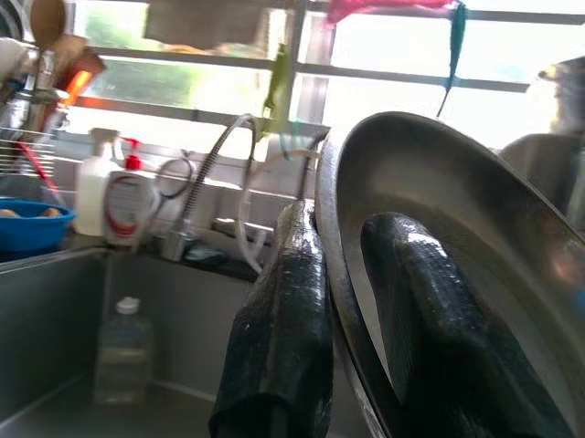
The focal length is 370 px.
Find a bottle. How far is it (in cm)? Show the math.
Location: (124, 353)
Opposite edges: (119, 404), (131, 298)
Size in pixels = sqrt((131 - 119)^2 + (404 - 298)^2) = 107 px
Physical size: about 17.9 cm
Distance from the camera = focal length * physical size / size in pixels = 370 * 17.9 / 107 = 61.9 cm
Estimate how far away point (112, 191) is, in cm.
64.6
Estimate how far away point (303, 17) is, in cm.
65.1
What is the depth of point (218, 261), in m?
0.63
